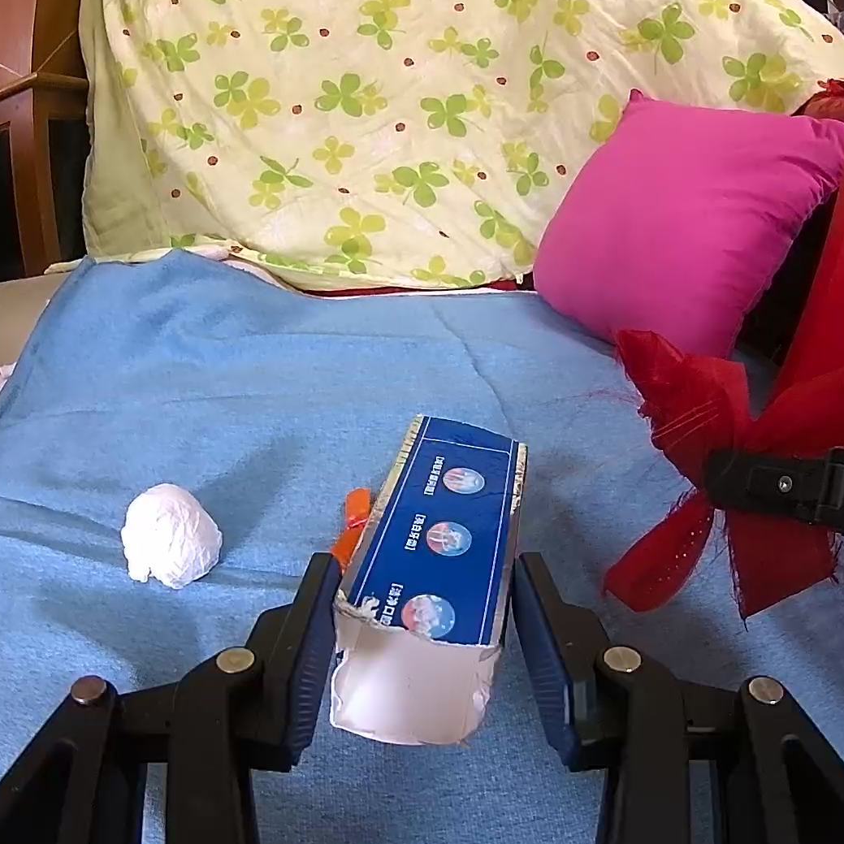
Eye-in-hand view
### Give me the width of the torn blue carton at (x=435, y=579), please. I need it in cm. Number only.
3.9

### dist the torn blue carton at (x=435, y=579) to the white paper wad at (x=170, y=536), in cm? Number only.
17.8

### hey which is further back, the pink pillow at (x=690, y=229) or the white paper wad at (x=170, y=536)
pink pillow

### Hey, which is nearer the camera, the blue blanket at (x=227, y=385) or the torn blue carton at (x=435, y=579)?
torn blue carton

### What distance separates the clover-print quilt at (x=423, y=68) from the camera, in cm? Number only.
75.9

